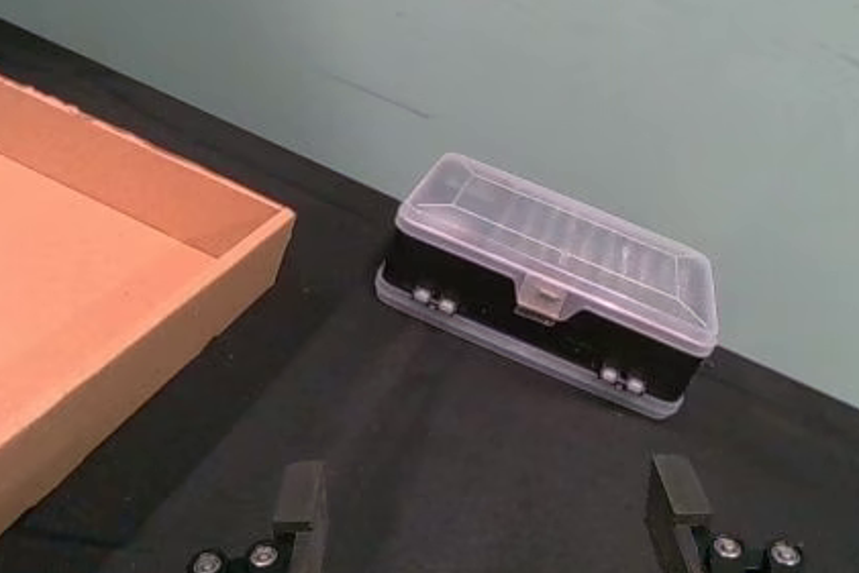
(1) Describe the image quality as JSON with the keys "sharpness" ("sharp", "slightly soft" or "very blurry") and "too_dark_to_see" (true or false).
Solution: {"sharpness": "slightly soft", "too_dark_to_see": false}
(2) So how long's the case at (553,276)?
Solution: 15.1 centimetres or so.
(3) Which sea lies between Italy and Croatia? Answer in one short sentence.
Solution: The Adriatic Sea lies between Italy and Croatia.
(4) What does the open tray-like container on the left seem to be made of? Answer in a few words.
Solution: Brown cardboard
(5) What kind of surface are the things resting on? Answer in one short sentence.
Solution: They are resting on a flat, black surface.
